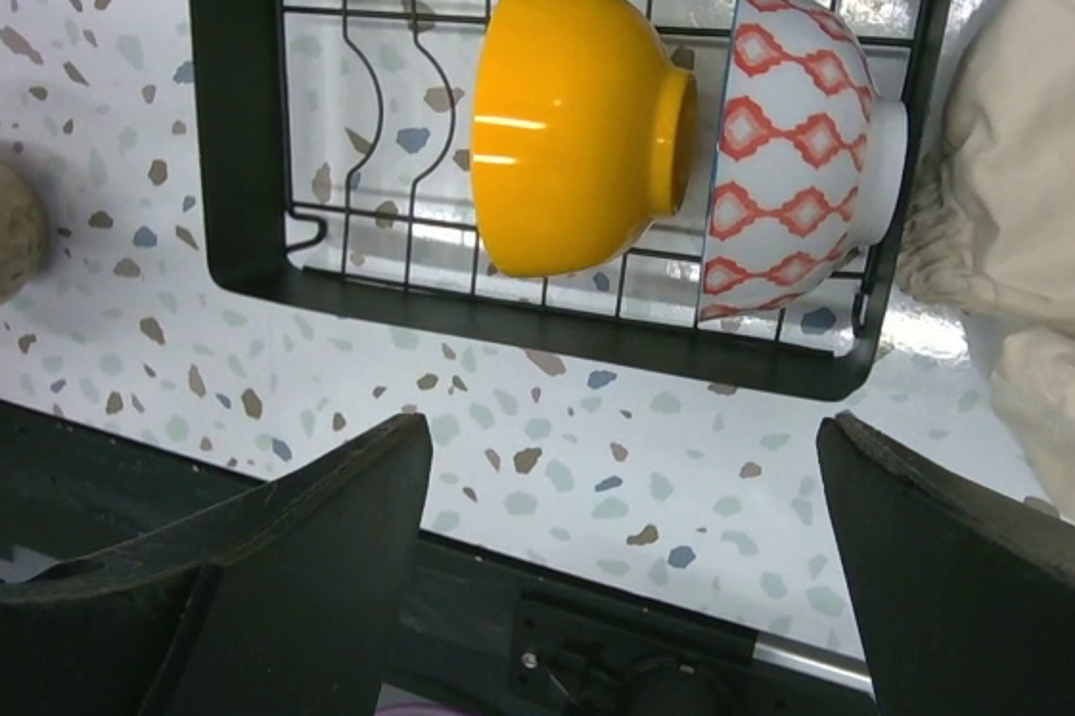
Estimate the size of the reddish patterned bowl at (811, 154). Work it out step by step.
True span: about 8.8 cm
Edges: (791, 301), (829, 13)
Apparent span = sqrt((829 - 791)^2 + (301 - 13)^2) = 290 px
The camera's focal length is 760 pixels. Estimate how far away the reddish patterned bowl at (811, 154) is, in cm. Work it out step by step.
Distance from the camera = focal length * true span / apparent span = 760 * 8.8 / 290 = 23.1 cm
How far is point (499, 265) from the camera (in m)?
0.266
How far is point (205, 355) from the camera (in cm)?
44.5
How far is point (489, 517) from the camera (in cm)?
42.0
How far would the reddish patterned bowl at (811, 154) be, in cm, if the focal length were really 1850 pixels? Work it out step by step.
Distance from the camera = focal length * true span / apparent span = 1850 * 8.8 / 290 = 56.1 cm
